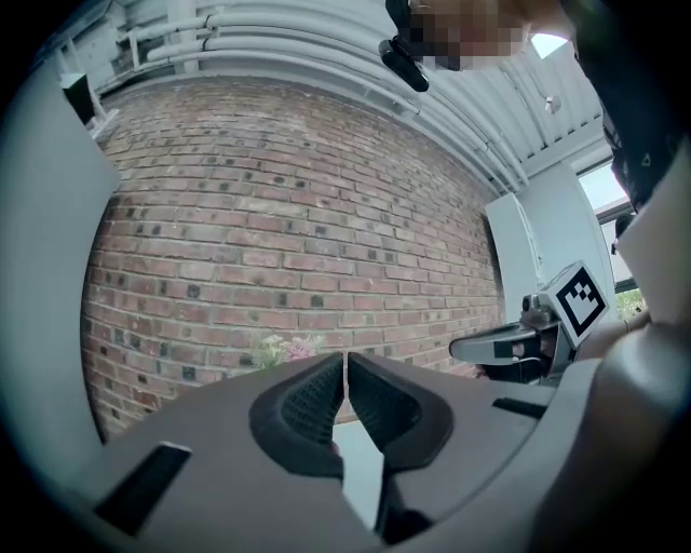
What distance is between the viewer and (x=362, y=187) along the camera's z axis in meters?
0.680

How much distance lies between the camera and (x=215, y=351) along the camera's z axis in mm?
367

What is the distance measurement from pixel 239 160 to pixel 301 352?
2.311 feet

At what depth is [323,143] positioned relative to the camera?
658 mm

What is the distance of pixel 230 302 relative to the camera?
41.2cm

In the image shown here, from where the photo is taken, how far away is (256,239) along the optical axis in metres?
0.473

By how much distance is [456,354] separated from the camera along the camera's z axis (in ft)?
0.570

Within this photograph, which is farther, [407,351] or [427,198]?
[427,198]

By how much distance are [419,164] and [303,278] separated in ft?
3.531

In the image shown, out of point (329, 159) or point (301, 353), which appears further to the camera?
point (329, 159)

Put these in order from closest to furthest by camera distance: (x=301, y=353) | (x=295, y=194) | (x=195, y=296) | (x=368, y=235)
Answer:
(x=301, y=353)
(x=195, y=296)
(x=295, y=194)
(x=368, y=235)

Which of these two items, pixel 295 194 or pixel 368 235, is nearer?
pixel 295 194

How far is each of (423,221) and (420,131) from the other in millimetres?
1109

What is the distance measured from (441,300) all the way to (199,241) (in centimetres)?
100.3

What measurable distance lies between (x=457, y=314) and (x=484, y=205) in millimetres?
1314

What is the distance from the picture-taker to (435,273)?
29.45 inches

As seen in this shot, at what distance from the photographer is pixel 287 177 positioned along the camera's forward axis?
554 millimetres

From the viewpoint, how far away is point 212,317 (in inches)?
15.10

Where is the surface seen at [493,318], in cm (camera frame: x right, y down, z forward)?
(111.2, 32.7, 95.0)

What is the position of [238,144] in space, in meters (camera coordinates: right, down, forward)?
(-0.440, -0.539, 0.499)

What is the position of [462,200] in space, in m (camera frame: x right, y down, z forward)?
(0.938, -0.589, 1.074)

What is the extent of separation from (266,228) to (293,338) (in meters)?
0.357

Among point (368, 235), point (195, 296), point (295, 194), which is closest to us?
point (195, 296)
